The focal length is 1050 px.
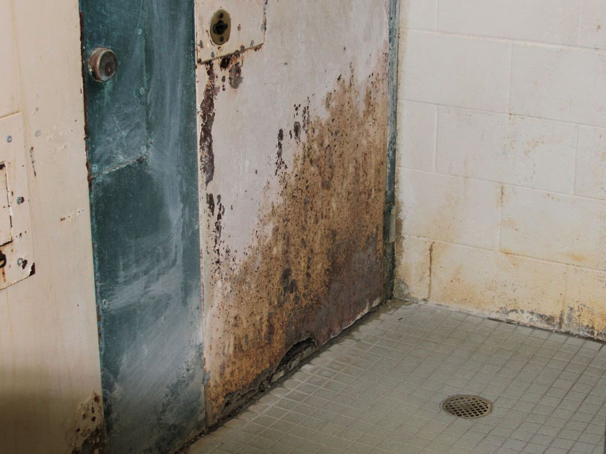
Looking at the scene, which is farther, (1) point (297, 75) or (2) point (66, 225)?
(1) point (297, 75)

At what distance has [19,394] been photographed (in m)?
2.69

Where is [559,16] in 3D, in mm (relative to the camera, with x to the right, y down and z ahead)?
(945, -776, 3842)

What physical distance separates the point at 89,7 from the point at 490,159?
1.95 meters

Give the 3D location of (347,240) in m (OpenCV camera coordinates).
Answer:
(0.17, 0.05, 4.08)

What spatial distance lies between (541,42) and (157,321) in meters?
1.81

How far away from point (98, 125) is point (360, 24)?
1.43 meters

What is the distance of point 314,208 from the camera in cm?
383

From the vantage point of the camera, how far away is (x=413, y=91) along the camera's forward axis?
13.8 feet

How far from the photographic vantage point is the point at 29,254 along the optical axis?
264 cm

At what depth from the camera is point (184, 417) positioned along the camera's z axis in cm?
337

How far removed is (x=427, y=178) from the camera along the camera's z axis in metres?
4.27

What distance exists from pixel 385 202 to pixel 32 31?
2072 millimetres

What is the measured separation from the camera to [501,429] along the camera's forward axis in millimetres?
3491

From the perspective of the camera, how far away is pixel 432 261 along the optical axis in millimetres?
4353

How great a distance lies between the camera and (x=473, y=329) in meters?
4.20

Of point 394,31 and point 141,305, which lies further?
point 394,31

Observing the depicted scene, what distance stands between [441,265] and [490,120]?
0.65 meters

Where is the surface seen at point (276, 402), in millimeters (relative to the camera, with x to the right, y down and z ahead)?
(-91, 608, 3653)

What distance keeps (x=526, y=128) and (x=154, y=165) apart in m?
1.64

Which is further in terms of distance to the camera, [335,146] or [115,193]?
[335,146]
